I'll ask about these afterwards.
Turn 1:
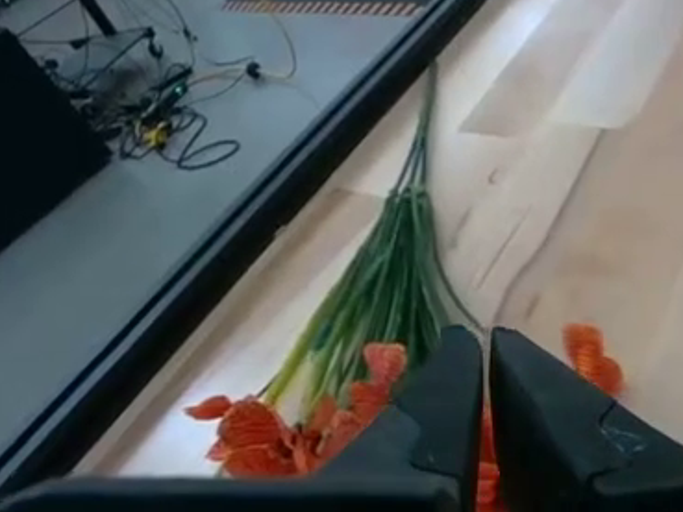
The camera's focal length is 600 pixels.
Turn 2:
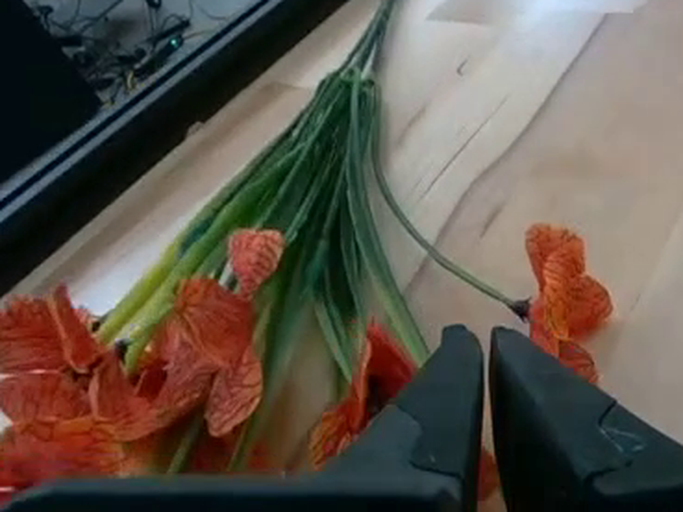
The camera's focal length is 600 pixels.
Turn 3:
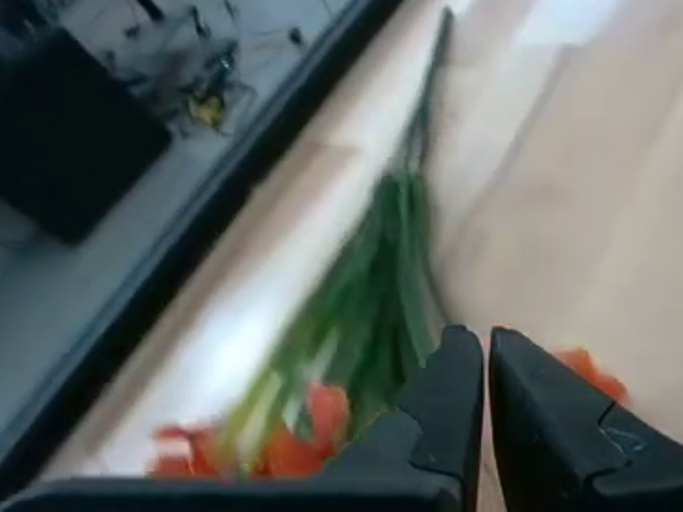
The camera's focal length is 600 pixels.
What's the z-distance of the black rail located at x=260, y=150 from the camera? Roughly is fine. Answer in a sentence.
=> I'd say 12 inches.
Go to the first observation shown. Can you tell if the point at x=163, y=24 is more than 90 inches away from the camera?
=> Yes.
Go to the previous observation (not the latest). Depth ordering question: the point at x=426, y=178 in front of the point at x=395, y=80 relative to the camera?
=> Yes.
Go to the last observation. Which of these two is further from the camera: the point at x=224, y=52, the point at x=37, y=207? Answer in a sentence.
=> The point at x=224, y=52 is further.
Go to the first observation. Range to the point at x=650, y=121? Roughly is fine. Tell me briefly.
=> Somewhere near 10 inches.
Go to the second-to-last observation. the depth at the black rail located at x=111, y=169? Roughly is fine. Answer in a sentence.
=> The camera is 9 inches from the black rail located at x=111, y=169.
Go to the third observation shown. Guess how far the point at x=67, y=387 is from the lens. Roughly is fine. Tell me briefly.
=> 11 inches or so.
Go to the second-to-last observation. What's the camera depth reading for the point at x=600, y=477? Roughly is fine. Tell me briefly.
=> Maybe 2 inches.
